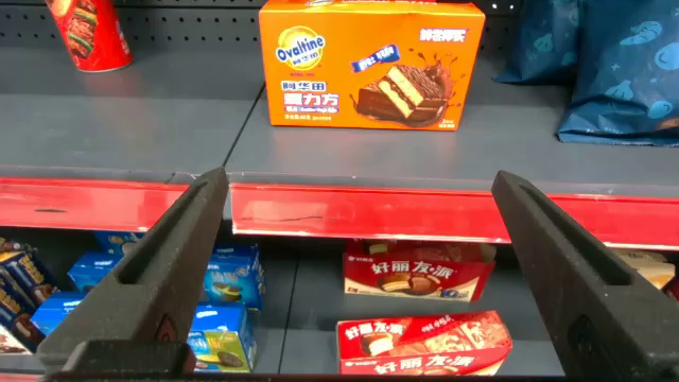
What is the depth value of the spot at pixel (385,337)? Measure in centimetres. That's 49.4 centimetres.
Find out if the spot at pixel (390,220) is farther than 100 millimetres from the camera Yep
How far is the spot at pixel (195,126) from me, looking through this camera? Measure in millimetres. Somewhere near 336 millimetres.
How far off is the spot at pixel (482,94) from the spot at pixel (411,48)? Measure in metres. Roughly 0.153 metres in a straight line.
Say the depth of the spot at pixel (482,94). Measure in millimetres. The camera is 404 millimetres from the spot at pixel (482,94).
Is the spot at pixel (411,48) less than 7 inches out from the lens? Nope
